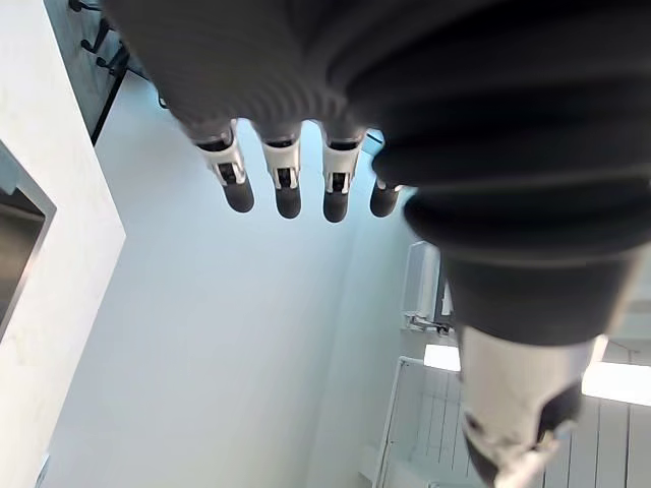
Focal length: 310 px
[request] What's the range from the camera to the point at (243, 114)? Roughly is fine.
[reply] 8 centimetres
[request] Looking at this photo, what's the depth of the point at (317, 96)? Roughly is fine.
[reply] 7 centimetres
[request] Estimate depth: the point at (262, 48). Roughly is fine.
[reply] 6 centimetres
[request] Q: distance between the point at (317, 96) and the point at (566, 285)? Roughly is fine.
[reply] 7 centimetres
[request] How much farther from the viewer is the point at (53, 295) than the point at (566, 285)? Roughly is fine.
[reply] 57 centimetres
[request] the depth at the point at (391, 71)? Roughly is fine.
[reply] 5 centimetres
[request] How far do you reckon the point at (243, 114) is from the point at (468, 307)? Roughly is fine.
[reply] 8 centimetres
